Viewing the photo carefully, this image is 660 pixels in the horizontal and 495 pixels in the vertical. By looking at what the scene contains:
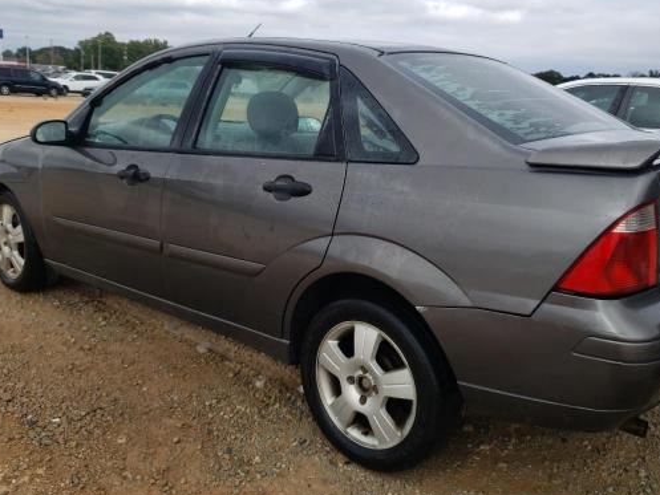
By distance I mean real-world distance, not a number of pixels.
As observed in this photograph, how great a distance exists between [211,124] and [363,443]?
1633mm

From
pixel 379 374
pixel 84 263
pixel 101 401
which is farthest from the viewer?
pixel 84 263

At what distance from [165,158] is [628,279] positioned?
7.30 feet

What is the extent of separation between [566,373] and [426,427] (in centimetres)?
60

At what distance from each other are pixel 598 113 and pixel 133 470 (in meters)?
2.58

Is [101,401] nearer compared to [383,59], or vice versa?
[383,59]

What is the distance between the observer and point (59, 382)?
3.52m

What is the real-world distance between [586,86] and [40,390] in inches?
222

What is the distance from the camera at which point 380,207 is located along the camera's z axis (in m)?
2.55

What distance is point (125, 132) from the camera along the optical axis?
150 inches

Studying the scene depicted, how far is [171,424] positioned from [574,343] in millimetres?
1863

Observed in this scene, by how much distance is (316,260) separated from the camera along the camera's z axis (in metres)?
2.74

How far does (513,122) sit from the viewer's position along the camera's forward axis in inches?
103

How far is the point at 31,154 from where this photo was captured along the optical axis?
14.2 ft

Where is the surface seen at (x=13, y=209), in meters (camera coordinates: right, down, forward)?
(-2.04, -0.25, 4.57)

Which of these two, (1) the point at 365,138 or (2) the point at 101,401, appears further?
(2) the point at 101,401

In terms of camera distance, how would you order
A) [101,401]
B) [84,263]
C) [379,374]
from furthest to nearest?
[84,263]
[101,401]
[379,374]

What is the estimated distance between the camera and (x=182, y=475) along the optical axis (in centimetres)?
280

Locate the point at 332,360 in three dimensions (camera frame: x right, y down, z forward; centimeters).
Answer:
(1, 46, 284)

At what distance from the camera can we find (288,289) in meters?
2.91

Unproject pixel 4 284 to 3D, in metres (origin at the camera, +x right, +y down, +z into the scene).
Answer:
(-2.20, 0.25, 4.80)

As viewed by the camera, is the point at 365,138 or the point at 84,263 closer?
the point at 365,138

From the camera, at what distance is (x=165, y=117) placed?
3.57 meters
